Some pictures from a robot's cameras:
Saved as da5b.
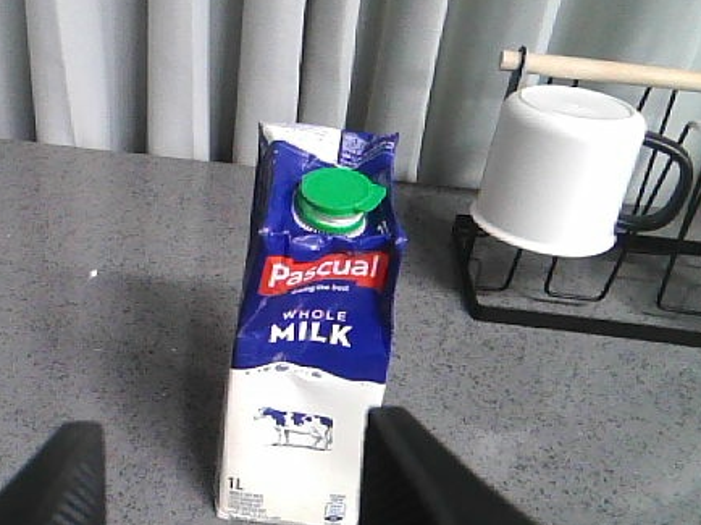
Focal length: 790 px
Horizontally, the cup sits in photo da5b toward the right.
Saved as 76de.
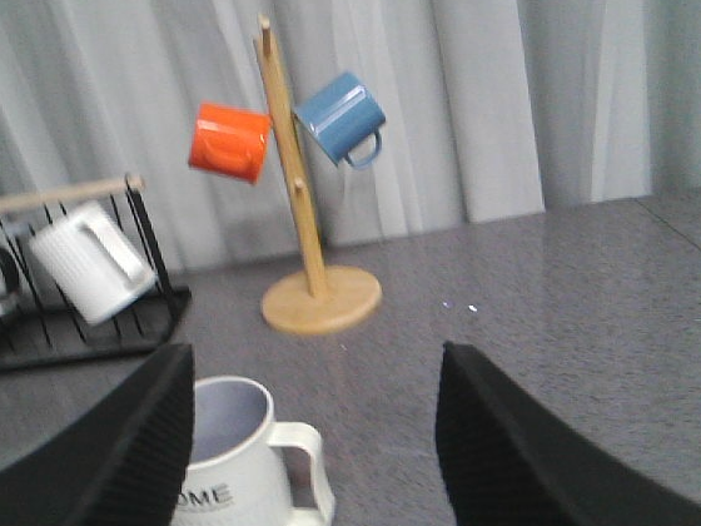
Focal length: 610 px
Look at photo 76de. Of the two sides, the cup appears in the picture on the left.
